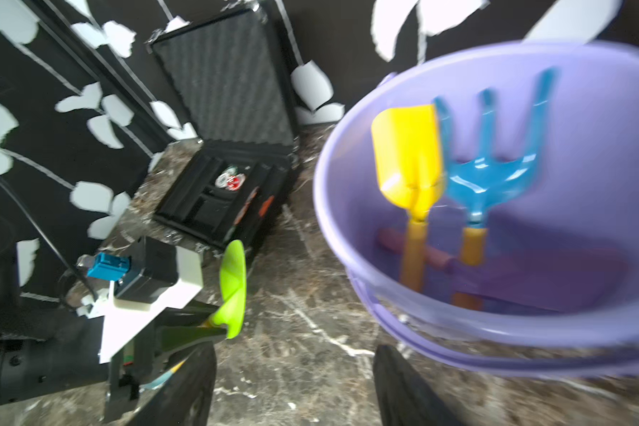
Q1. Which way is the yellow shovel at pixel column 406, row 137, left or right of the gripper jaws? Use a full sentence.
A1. Relative to the end effector, the yellow shovel at pixel column 406, row 137 falls on the right.

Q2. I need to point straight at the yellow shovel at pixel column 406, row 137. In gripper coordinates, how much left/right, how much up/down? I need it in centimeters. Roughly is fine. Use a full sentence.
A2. Aligning the claw with the yellow shovel at pixel column 406, row 137 in the gripper frame takes 10 cm to the right and 5 cm up.

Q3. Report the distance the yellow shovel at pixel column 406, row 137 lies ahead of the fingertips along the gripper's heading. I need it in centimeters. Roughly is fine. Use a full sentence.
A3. The yellow shovel at pixel column 406, row 137 lies ahead of the gripper tips, along the gripper axis, by 17 cm.

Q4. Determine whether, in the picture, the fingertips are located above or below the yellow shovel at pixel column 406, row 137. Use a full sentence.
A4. In the picture, the fingertips are below the yellow shovel at pixel column 406, row 137.

